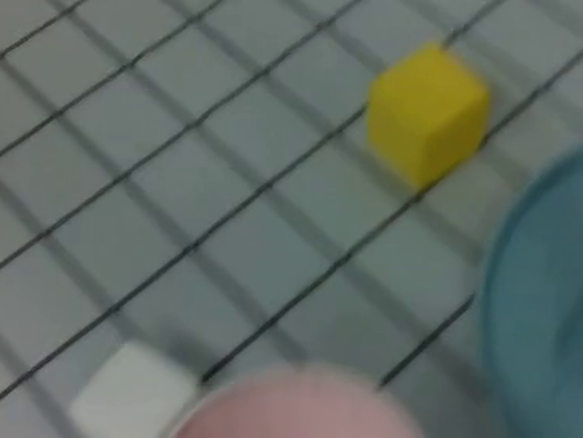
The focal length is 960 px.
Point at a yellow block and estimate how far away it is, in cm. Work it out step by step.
Position in the image: (426, 101)
Opposite edges: (382, 158), (469, 71)
Span in pixels = sqrt((469 - 382)**2 + (158 - 71)**2) = 123 px
Physical span ~ 5.2 cm
Depth = focal length * physical span / span in pixels = 960 * 5.2 / 123 = 40.6 cm
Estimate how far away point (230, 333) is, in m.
0.39
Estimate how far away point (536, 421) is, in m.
0.36
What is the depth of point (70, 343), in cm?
39.3
